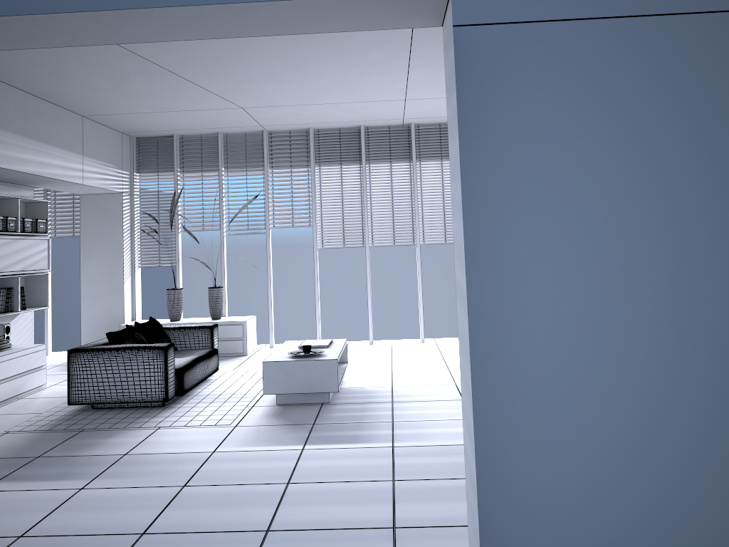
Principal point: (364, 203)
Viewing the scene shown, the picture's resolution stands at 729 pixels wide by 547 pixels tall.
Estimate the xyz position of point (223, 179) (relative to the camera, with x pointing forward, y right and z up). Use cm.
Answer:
(890, -201, 35)

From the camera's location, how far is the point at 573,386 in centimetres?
247

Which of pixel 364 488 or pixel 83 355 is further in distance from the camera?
pixel 83 355

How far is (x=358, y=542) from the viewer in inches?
112

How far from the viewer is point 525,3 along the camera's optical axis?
258 cm

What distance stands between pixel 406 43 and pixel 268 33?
297 cm

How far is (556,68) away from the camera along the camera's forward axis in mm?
2557

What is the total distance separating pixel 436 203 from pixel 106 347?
16.0 ft

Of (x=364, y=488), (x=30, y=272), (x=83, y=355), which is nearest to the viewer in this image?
(x=364, y=488)

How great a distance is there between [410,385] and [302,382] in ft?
3.81

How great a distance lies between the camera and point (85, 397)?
5.43 meters

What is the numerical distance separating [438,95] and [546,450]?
530 cm

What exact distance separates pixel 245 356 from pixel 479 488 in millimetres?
6004

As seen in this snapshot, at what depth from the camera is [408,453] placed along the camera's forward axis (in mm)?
4028

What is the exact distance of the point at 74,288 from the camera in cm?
1612

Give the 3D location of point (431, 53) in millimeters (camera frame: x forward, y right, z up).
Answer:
(5667, 601, 1360)

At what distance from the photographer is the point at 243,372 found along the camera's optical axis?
22.8ft

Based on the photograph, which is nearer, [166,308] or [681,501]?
[681,501]

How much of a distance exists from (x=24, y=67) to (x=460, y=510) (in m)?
5.09

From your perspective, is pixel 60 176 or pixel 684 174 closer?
pixel 684 174

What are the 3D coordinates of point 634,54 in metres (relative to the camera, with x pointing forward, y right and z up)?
(2.55, 1.10, 0.61)

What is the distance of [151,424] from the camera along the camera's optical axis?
4975 millimetres

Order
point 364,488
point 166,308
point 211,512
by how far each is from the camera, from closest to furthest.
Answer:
point 211,512 < point 364,488 < point 166,308
